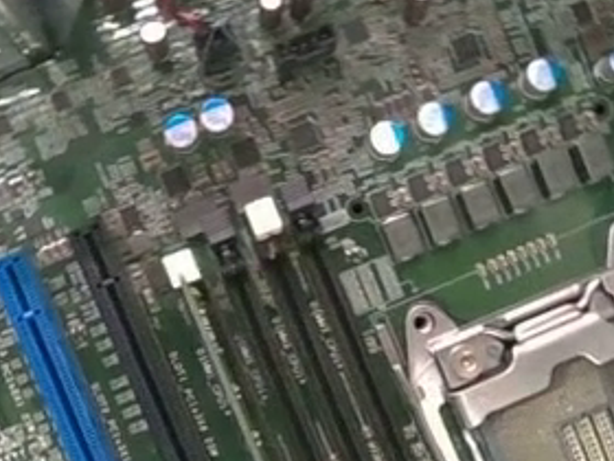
Report the depth value at the empty processor socket located at (x=593, y=459). In millimetres, please. Format: JSON
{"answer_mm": 213}

Using depth, how far is the point at (x=123, y=411) from the empty processor socket located at (x=593, y=459) (millimetres)? Format: JSON
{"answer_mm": 119}

Estimate the true distance between the point at (x=577, y=214) and the point at (x=218, y=214). In millimetres, please. Format: JSON
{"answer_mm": 91}

Distance of the point at (x=150, y=413) relative to the point at (x=457, y=119) (millimetres)? Format: JSON
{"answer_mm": 105}

Tell me if the point at (x=577, y=214) is beyond 100 millimeters from the camera. Format: JSON
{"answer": true}

